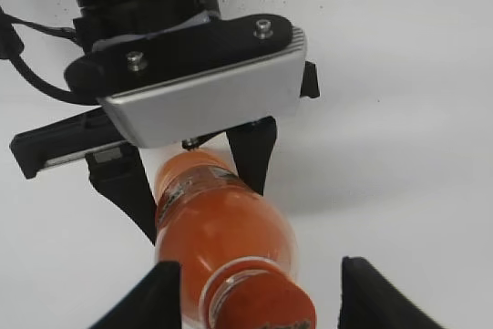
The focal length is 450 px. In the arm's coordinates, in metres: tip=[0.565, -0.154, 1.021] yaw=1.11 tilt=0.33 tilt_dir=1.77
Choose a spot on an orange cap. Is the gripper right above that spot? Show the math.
Orange cap: at (264, 323)
Spot straight below the gripper: (263, 296)
Error right in the picture: about -0.001 m
Error up in the picture: about -0.004 m
Picture right, in the arm's axes = (cos(yaw), sin(yaw)) = (cos(1.11), sin(1.11)) = (0.445, 0.896)
Picture up, in the arm's axes = (-sin(yaw), cos(yaw)) = (-0.896, 0.445)
Move = error right * picture right + error up * picture up = -0.001 * (0.445, 0.896) + (-0.004) * (-0.896, 0.445) = (0.003, -0.003) m
New position = tip + move = (0.565, -0.154) + (0.003, -0.003) = (0.568, -0.157) m
Distance to move = sqrt(0.003^2 + (-0.003)^2) = 0.004 m
Lined up (within 0.02 m)? 0.004 < 0.02, so yes
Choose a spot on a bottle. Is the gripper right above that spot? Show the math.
Bottle: at (231, 241)
Spot straight below the gripper: (263, 296)
Error right in the picture: about -0.002 m
Error up in the picture: about 0.006 m
Picture right, in the arm's axes = (cos(yaw), sin(yaw)) = (cos(1.11), sin(1.11)) = (0.445, 0.896)
Picture up, in the arm's axes = (-sin(yaw), cos(yaw)) = (-0.896, 0.445)
Move = error right * picture right + error up * picture up = -0.002 * (0.445, 0.896) + 0.006 * (-0.896, 0.445) = (-0.006, 0.001) m
New position = tip + move = (0.565, -0.154) + (-0.006, 0.001) = (0.559, -0.153) m
Distance to move = sqrt((-0.006)^2 + 0.001^2) = 0.006 m
Lined up (within 0.02 m)? 0.006 < 0.02, so yes
